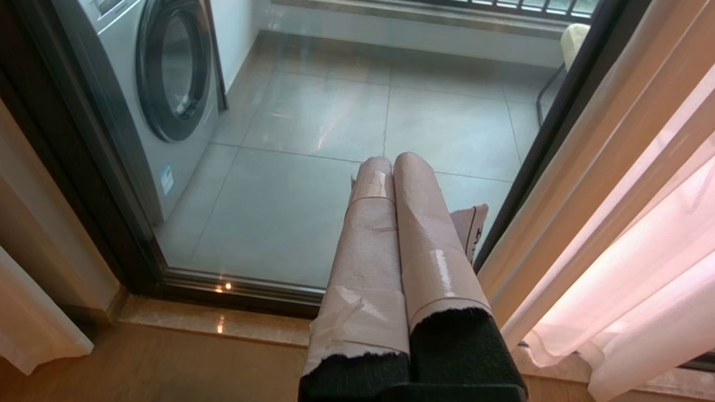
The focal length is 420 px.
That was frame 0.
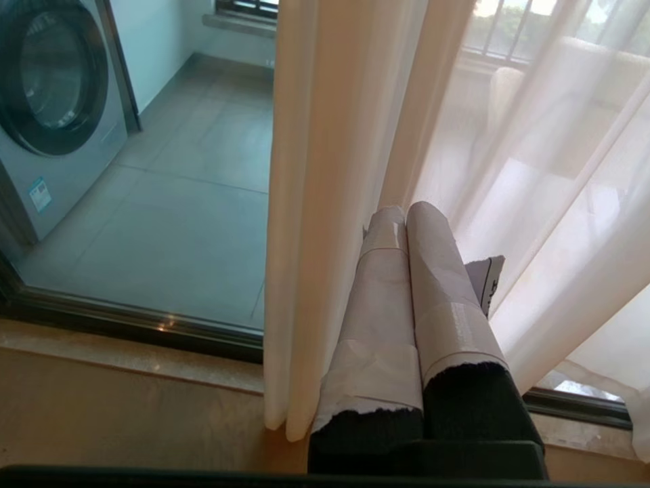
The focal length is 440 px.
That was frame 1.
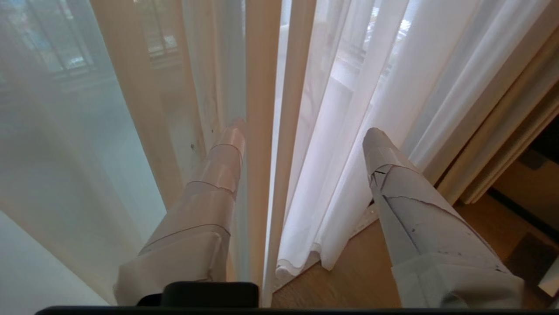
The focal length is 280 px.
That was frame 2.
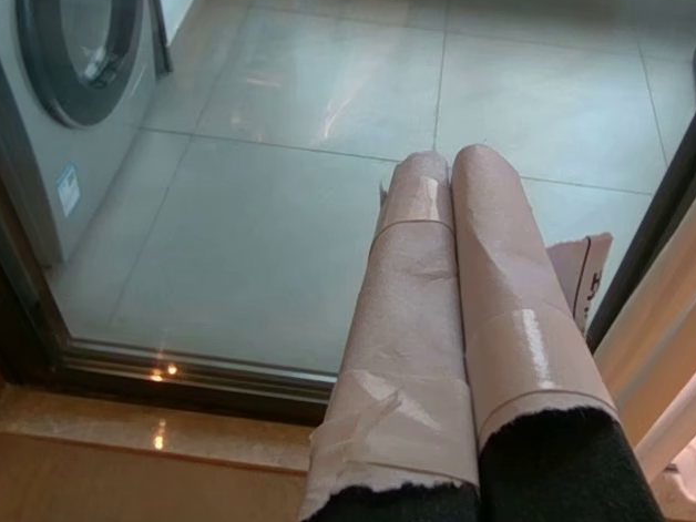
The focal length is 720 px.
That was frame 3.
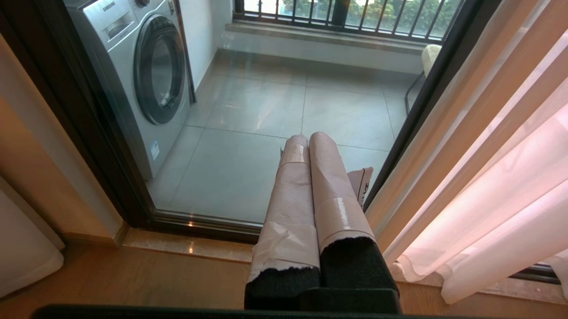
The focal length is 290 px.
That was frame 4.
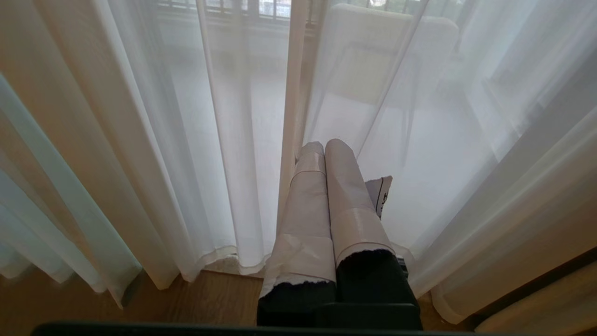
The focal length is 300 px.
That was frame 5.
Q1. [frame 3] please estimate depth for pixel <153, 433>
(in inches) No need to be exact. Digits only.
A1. 43

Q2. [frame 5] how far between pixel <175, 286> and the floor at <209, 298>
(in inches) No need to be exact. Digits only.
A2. 5

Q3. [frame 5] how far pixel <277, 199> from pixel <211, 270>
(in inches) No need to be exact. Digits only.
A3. 20

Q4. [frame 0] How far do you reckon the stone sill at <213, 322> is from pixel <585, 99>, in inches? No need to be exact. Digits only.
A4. 37

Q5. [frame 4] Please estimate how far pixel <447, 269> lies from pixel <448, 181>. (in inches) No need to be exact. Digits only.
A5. 21

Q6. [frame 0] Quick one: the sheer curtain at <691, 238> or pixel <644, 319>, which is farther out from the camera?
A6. pixel <644, 319>

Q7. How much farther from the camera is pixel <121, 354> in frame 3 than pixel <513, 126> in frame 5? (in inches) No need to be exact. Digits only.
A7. 21

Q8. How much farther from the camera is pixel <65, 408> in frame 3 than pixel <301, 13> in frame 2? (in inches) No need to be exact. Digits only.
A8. 30

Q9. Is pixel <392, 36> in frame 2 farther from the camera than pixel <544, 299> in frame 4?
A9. No

